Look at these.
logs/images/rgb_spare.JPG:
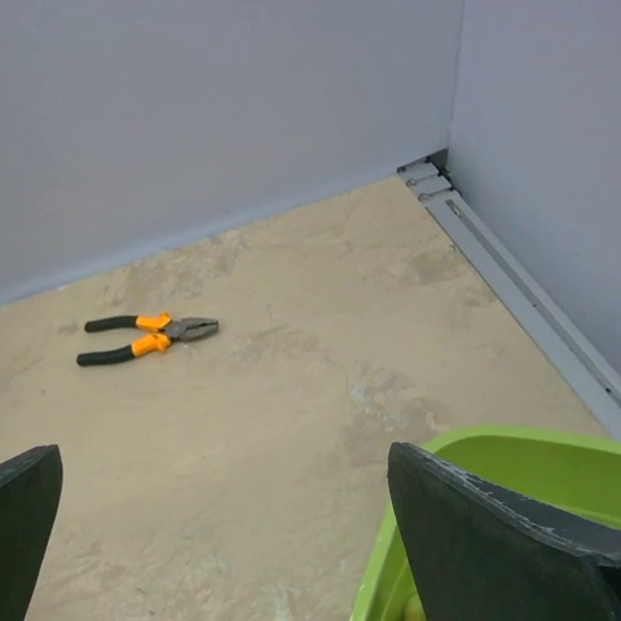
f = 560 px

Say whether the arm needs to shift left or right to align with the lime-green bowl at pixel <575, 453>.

right

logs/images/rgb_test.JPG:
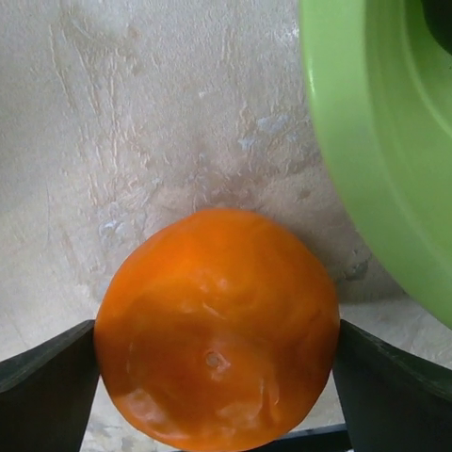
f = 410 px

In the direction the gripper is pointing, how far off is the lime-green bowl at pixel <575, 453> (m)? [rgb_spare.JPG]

0.107

